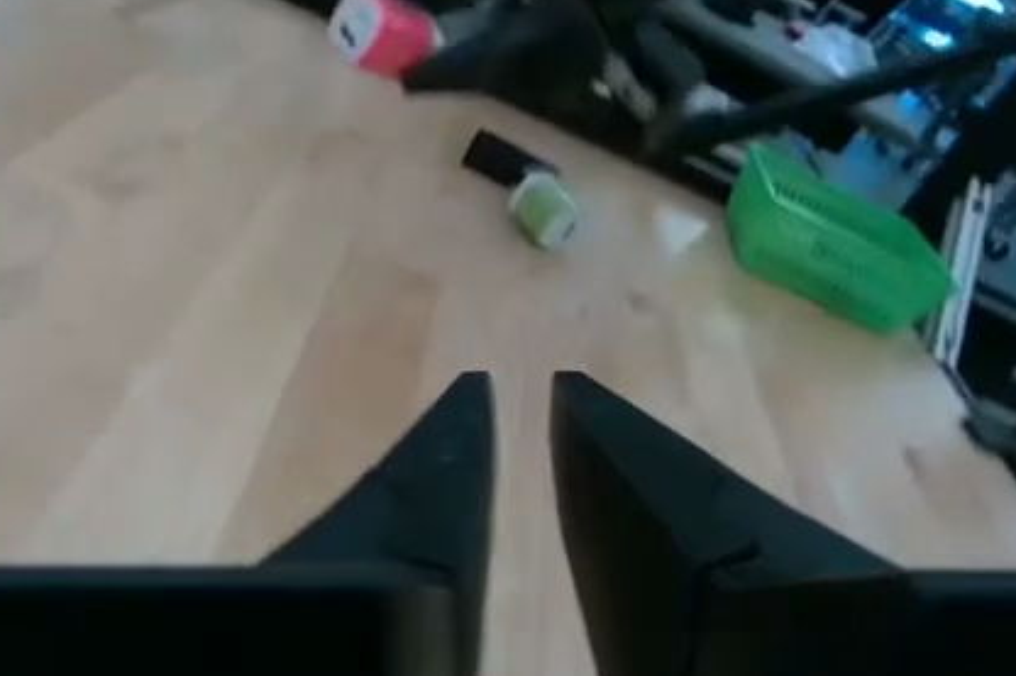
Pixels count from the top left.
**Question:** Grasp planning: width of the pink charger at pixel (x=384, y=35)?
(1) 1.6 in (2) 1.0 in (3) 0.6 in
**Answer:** (1) 1.6 in

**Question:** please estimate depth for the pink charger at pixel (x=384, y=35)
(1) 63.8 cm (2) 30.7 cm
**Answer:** (2) 30.7 cm

